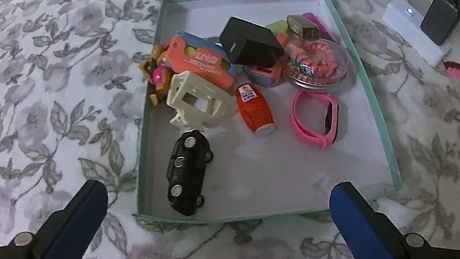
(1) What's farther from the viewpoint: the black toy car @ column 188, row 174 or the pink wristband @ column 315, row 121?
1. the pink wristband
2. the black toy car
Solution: 1.
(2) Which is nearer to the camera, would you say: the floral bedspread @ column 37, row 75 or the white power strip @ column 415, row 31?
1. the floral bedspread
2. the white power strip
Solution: 2.
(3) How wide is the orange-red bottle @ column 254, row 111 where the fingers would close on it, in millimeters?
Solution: 29 millimeters
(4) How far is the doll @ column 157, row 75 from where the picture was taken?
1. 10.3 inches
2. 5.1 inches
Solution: 1.
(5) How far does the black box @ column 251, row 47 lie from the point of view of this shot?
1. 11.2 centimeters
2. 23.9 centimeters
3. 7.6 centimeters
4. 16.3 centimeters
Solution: 2.
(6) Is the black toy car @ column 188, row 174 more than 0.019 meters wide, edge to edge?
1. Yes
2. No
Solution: 1.
